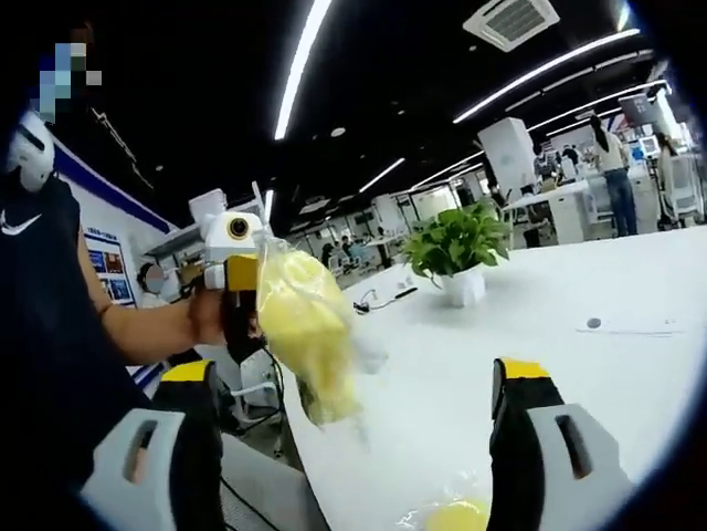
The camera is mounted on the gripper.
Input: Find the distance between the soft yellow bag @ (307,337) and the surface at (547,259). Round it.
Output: roughly 0.99 m
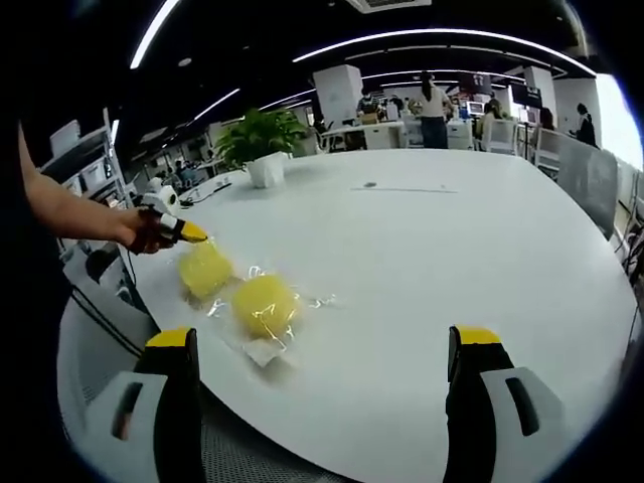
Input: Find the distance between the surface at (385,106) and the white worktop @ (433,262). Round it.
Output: roughly 5.66 m
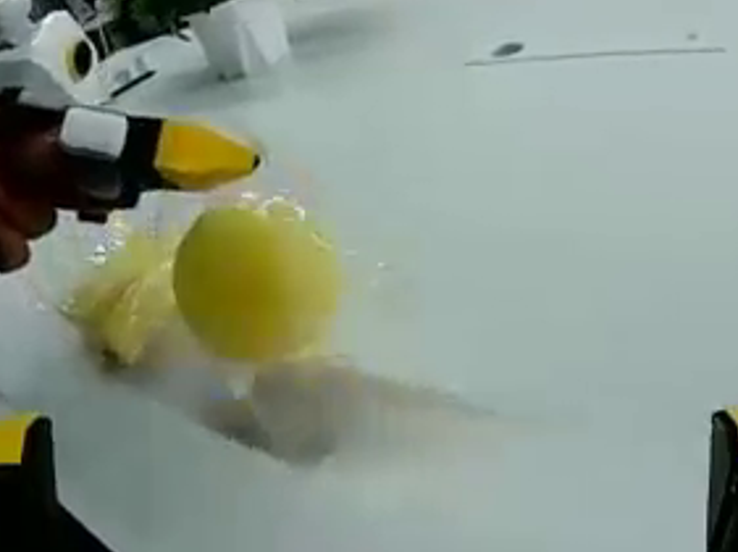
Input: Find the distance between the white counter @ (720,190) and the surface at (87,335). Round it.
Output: roughly 0.46 m
